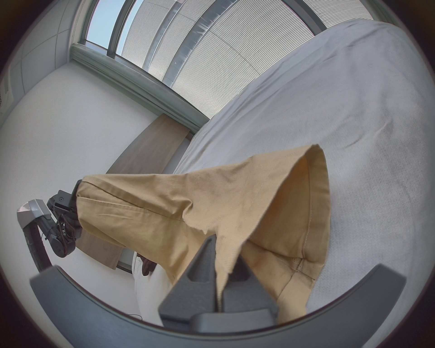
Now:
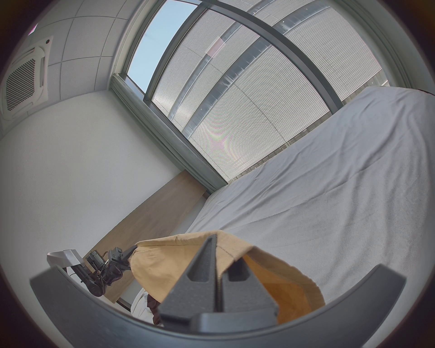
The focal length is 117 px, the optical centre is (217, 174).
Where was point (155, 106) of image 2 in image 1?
[123, 58]
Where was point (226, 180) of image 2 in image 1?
[209, 118]
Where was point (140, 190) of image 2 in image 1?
[118, 142]
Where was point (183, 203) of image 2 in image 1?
[166, 146]
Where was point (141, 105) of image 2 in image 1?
[108, 61]
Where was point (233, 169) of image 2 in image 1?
[215, 102]
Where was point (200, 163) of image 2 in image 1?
[178, 101]
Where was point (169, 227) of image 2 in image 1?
[155, 172]
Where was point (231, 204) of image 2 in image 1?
[215, 126]
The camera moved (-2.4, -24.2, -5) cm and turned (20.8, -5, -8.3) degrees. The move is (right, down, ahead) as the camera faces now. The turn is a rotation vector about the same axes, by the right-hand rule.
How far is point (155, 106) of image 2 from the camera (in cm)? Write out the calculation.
In image 1: (123, 58)
Lens distortion: too large to triangulate
Depth by eye ≈ 140.7 cm
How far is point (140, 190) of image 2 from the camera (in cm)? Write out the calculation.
In image 1: (118, 142)
Lens distortion: too large to triangulate
Depth by eye ≈ 107.2 cm
